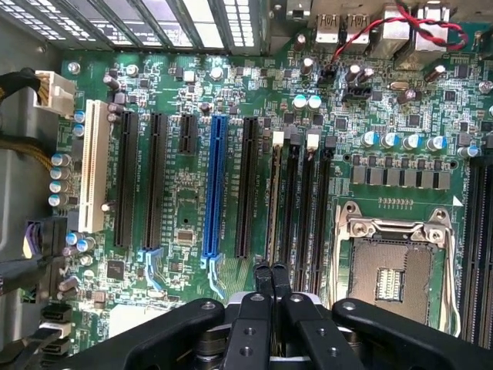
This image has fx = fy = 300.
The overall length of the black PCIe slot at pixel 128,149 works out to 8.7 cm.
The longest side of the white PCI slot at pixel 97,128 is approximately 8.4 cm.
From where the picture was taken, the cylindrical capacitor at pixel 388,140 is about 18.5 cm away.
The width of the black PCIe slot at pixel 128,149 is 1.2 cm.
